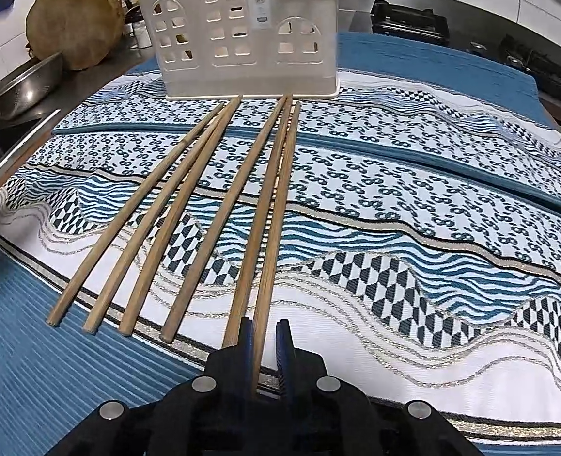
[request] How far is the patterned blue-and-white mat near (407,213) from the white plastic utensil holder near (247,29)?
[reply] 207 mm
[request] camera to the white plastic utensil holder near (247,29) distance pls
[reply] 226 mm
[request] Along the viewing direction, how far away is the point at (135,301)?
[reply] 143 mm
[request] Is the point at (55,141) or is the patterned blue-and-white mat near (407,213) the farther one from the camera?
[reply] The point at (55,141)
[request] What's nearer the camera in this picture, the point at (391,111) or the point at (321,321)?
[reply] The point at (321,321)
